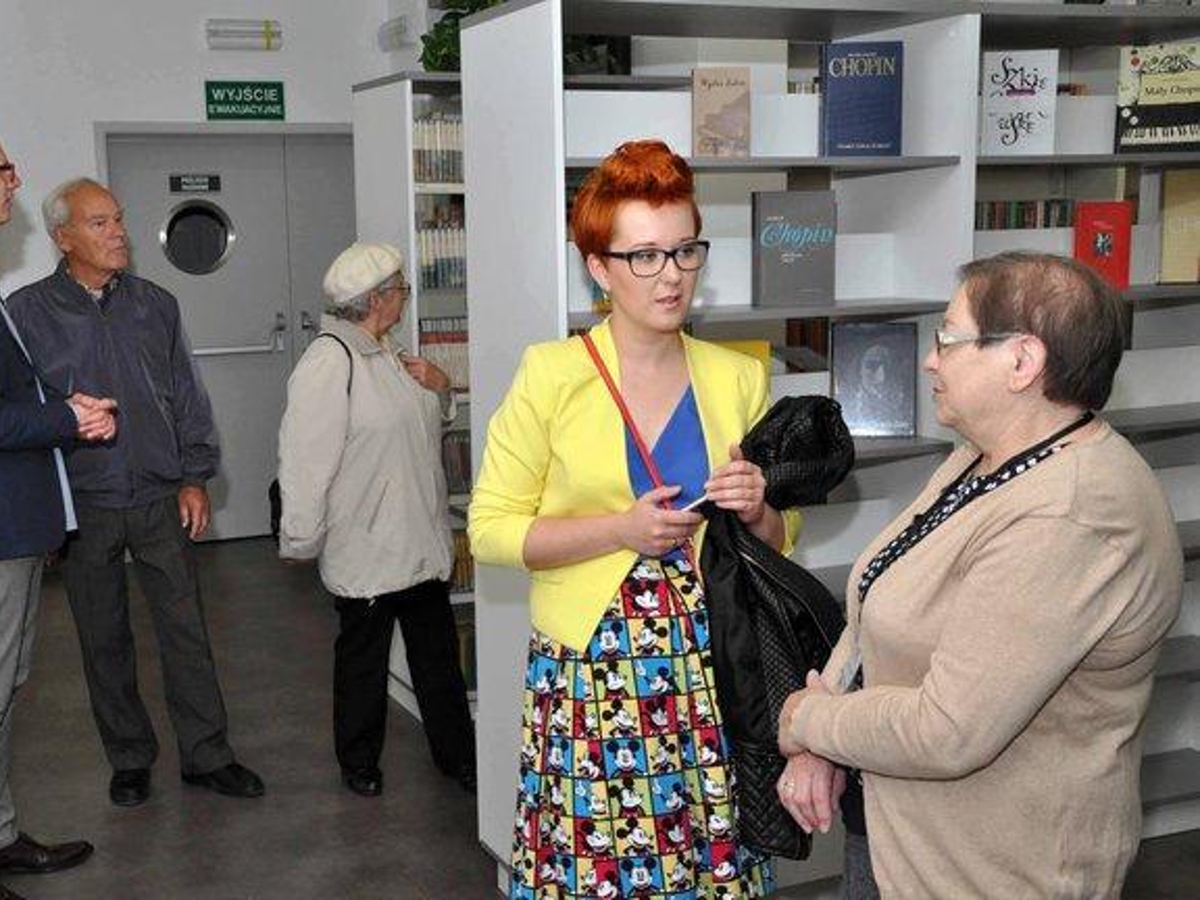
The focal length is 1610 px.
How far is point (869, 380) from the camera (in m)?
3.587
